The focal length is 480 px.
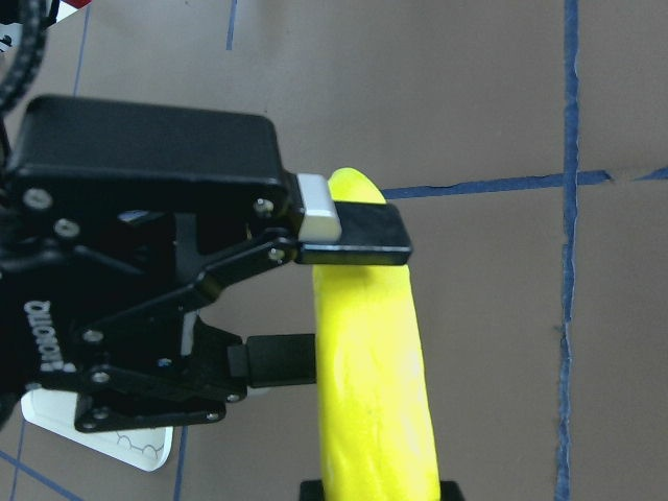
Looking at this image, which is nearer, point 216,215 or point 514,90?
point 216,215

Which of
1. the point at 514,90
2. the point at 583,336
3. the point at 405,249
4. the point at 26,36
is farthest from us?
the point at 514,90

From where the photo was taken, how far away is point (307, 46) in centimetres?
53.0

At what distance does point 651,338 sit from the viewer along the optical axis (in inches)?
12.23

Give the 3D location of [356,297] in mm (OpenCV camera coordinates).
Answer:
(7, 17, 164)

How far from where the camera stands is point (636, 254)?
322mm

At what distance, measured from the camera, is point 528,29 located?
0.388 meters

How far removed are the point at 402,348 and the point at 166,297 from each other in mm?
75

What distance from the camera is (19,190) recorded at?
11.3cm

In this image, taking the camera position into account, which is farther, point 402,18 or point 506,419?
point 402,18

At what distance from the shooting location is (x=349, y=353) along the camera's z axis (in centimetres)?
15.4

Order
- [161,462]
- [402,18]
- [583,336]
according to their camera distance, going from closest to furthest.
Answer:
[583,336] < [402,18] < [161,462]

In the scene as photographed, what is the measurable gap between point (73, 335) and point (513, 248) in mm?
311

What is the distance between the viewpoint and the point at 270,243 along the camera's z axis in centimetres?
14.1

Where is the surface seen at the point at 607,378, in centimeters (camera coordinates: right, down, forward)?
(18.2, 8.6, 32.1)

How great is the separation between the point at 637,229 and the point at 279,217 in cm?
28.7

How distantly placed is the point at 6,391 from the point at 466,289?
1.029 ft

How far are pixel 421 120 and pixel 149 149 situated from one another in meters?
0.344

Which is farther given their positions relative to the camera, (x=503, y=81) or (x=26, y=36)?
(x=503, y=81)

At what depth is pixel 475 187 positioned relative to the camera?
0.395 metres

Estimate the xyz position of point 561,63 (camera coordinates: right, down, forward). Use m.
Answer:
(0.173, -0.142, 0.369)

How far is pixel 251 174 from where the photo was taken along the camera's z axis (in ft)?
0.425

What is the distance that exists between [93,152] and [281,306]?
0.387m
